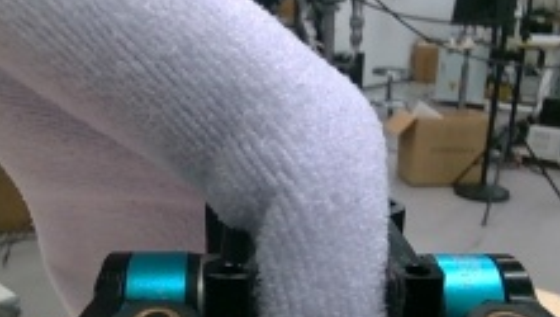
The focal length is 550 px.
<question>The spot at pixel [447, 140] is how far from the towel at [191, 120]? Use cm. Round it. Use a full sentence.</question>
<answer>Measured in 3D, the distance from the towel at [191, 120] to the spot at pixel [447, 140] is 302 centimeters.</answer>
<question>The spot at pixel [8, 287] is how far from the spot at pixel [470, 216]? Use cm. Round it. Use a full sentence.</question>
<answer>Measured in 3D, the distance from the spot at pixel [470, 216] to the spot at pixel [8, 287] is 197 centimeters.</answer>
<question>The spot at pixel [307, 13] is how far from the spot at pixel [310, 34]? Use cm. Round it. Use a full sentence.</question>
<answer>Measured in 3D, the distance from the spot at pixel [310, 34] to the spot at pixel [307, 13] is 13 centimeters.</answer>
